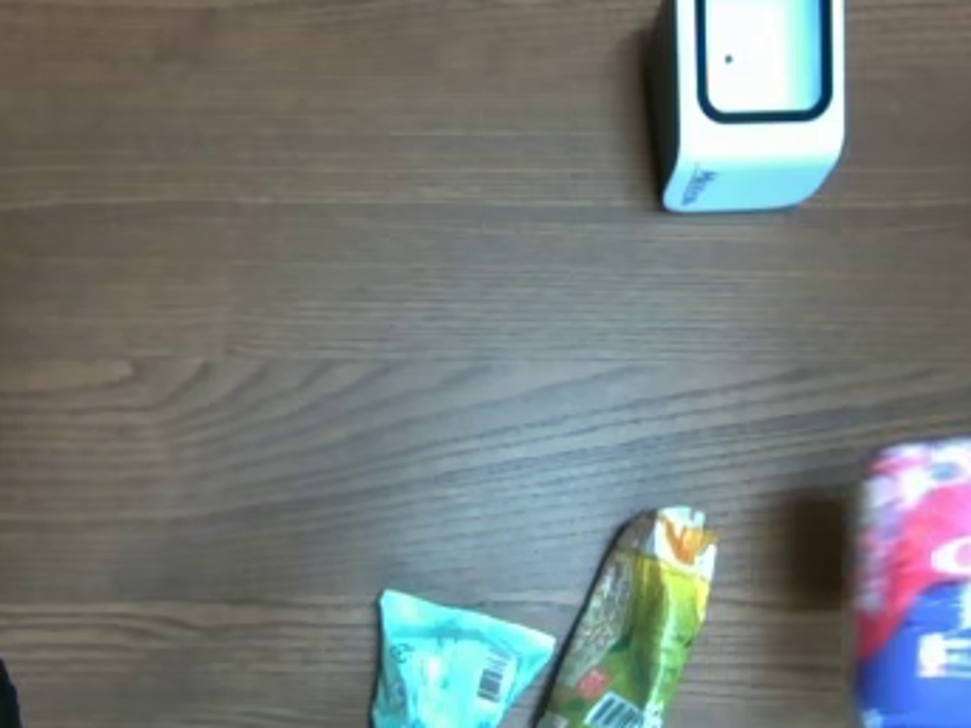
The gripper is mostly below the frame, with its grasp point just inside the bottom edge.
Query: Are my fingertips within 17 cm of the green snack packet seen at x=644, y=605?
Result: No
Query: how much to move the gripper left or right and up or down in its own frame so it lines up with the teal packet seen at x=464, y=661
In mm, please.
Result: Left by 11 mm, down by 234 mm
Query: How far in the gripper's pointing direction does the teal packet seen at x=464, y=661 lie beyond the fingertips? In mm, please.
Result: 259 mm
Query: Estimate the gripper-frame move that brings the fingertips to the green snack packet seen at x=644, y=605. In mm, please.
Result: Right by 74 mm, down by 210 mm, forward by 271 mm
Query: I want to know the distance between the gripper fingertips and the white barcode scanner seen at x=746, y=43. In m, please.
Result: 0.445 m
